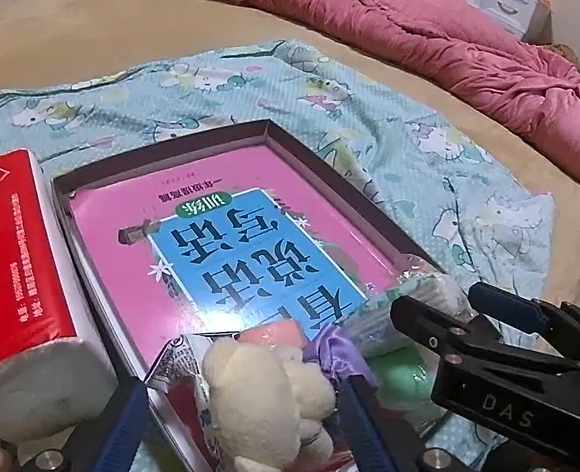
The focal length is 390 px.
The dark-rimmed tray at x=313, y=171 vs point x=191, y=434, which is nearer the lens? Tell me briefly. Looks like point x=191, y=434.
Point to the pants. I can't find the pants in this picture.
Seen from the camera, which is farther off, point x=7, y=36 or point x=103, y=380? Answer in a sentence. I'd go with point x=7, y=36.
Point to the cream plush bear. x=269, y=397
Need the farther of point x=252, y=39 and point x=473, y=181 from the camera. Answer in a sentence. I think point x=252, y=39.
